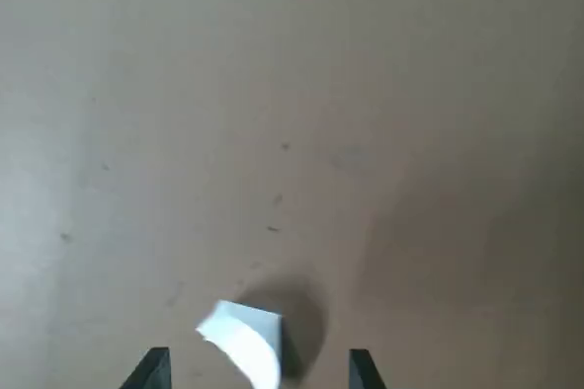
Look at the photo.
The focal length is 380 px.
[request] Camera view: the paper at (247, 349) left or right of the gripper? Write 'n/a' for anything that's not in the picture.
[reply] Left.
